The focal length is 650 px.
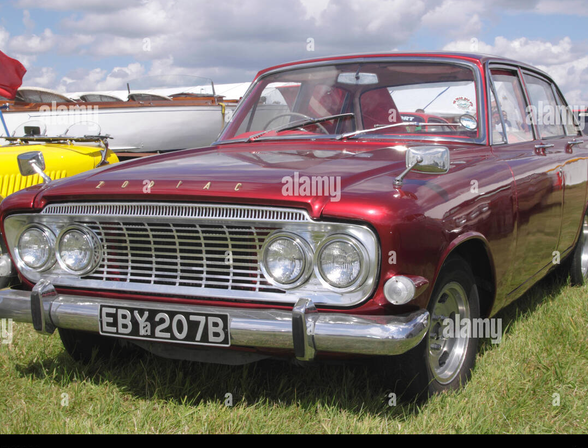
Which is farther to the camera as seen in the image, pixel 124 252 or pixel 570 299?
pixel 570 299

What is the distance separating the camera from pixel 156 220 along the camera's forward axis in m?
2.72

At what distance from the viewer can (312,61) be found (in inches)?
160

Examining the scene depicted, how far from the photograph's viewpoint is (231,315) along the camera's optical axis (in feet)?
8.27

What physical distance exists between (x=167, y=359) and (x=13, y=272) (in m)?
0.89

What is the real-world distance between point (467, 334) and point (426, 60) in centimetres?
157

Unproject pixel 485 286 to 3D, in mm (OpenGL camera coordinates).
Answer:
(931, -301, -3162)

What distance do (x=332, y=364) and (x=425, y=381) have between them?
1.31 ft

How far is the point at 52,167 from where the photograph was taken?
5.39m

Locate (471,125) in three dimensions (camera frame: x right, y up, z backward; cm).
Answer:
(96, 53, -349)

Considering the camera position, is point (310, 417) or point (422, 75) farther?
point (422, 75)

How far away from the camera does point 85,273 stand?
9.67 ft

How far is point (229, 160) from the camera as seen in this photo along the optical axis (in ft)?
10.3

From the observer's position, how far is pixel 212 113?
34.1 ft

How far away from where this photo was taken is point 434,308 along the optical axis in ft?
8.75

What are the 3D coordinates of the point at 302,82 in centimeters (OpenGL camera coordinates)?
(5, 87, -401)

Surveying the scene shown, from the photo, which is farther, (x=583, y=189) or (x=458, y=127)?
(x=583, y=189)

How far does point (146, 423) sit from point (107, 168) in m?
1.32

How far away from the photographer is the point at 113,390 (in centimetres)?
310

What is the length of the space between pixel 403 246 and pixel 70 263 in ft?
5.03

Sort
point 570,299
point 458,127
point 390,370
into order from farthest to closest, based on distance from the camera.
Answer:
point 570,299 > point 458,127 > point 390,370

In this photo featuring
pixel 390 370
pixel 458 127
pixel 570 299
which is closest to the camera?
pixel 390 370

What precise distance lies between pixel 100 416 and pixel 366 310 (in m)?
1.26
